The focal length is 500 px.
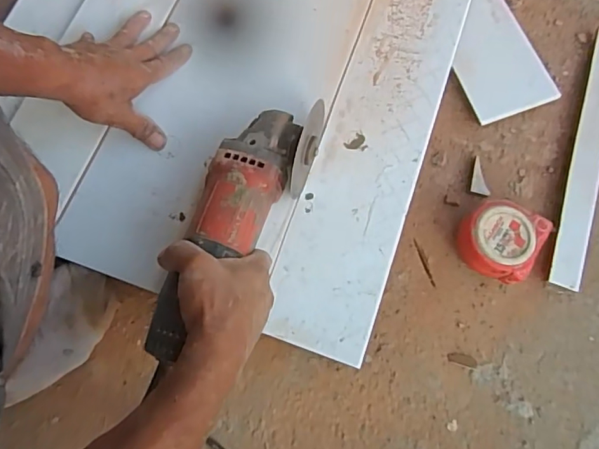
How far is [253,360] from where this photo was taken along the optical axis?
50.1 cm

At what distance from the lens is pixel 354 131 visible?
1.745ft

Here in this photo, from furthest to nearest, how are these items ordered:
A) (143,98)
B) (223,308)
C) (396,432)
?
(143,98)
(396,432)
(223,308)

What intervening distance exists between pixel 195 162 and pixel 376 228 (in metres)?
0.20

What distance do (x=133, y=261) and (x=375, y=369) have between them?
25.9 cm

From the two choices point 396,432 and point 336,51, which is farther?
point 336,51

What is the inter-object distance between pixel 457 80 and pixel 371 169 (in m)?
0.16

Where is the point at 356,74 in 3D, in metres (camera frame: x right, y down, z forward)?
(0.062, -0.166, 0.546)

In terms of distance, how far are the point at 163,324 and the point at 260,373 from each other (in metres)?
0.13

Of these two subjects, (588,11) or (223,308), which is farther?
(588,11)

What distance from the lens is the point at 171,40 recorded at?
0.55 m

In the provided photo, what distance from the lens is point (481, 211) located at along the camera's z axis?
499 mm

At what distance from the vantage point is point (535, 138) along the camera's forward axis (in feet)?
1.84

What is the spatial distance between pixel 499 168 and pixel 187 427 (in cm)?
41.6

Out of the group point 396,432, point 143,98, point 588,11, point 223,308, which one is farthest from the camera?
point 588,11

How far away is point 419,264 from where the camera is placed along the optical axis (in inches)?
20.59

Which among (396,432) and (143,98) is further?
(143,98)

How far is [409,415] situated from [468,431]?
5.6cm

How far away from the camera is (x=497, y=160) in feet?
1.82

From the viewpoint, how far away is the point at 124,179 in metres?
0.52

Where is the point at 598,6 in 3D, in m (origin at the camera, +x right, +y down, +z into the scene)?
(0.369, -0.270, 0.608)

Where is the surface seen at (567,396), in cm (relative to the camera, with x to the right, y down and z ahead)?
(25.6, 16.4, 49.2)

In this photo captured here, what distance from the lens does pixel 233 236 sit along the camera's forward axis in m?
0.43
